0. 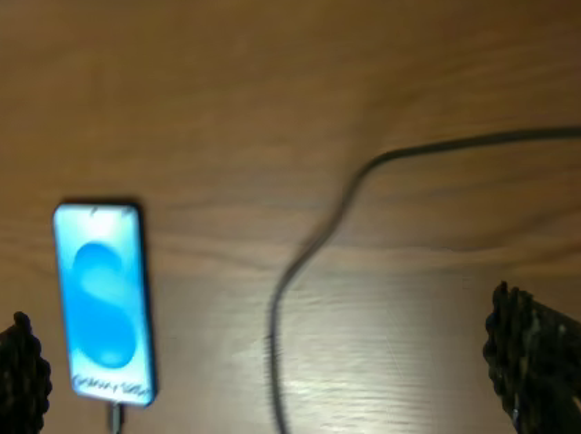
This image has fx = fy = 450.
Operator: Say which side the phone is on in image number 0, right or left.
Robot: Left
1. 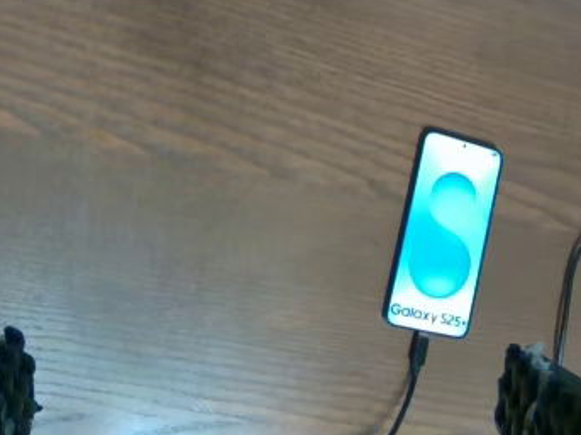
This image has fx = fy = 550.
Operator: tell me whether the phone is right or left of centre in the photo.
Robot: Right
